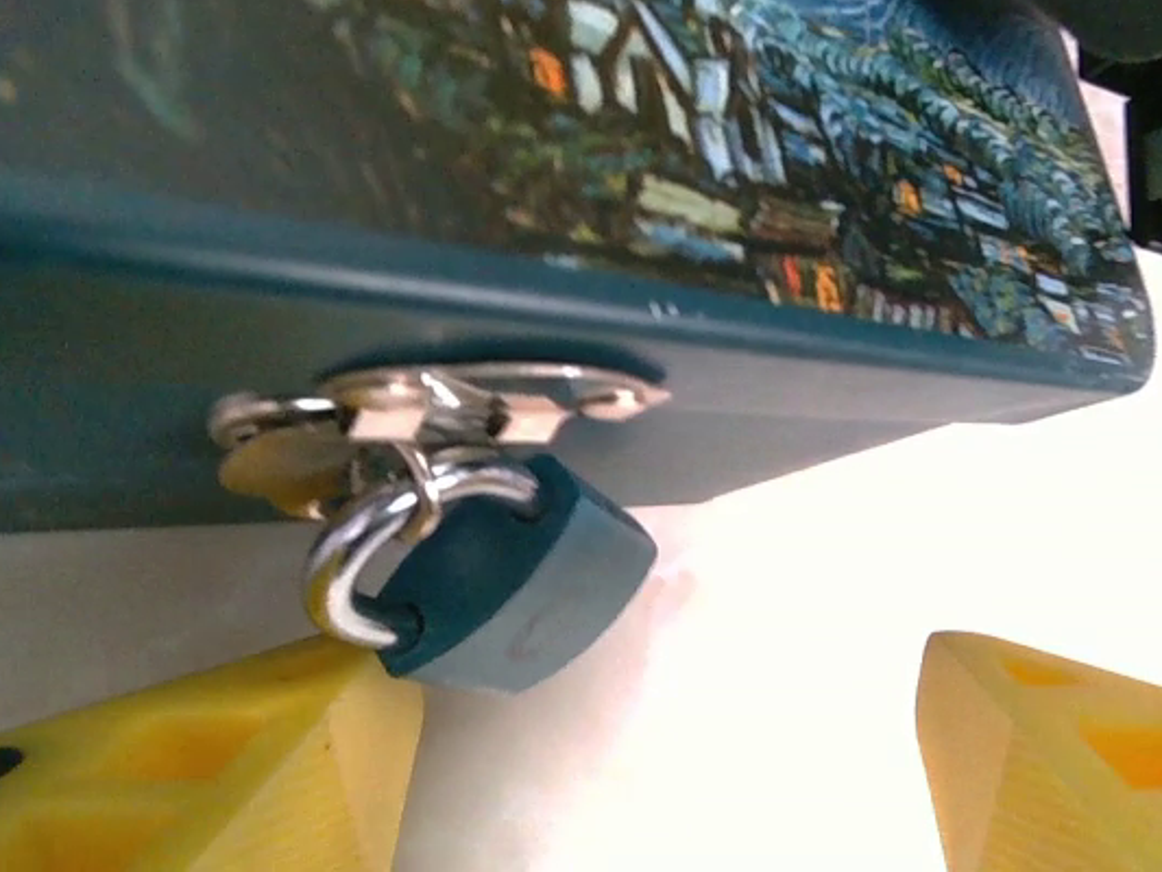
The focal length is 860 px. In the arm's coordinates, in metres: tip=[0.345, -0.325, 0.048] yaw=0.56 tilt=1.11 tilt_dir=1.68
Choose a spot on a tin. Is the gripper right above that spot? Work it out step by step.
Tin: at (700, 112)
Going straight down, the gripper lands at: (512, 692)
Error right in the image ≈ -0.034 m, ignoring height (the point only appears right of the landing spot because of the viewpoint)
Error up in the image ≈ 0.030 m
Image right, in the arm's axes = (cos(yaw), sin(yaw)) = (cos(0.56), sin(0.56)) = (0.847, 0.531)
Image up, in the arm's axes = (-sin(yaw), cos(yaw)) = (-0.531, 0.847)
Move = error right × image right + error up × image up = -0.034 × (0.847, 0.531) + 0.030 × (-0.531, 0.847) = (-0.045, 0.007) m
New position = tip + move = (0.345, -0.325) + (-0.045, 0.007) = (0.300, -0.318) m
Length of the move = √((-0.045)² + 0.007²) = 0.046 m
Lined up (within 0.02 m)? 0.046 ≥ 0.02, so no
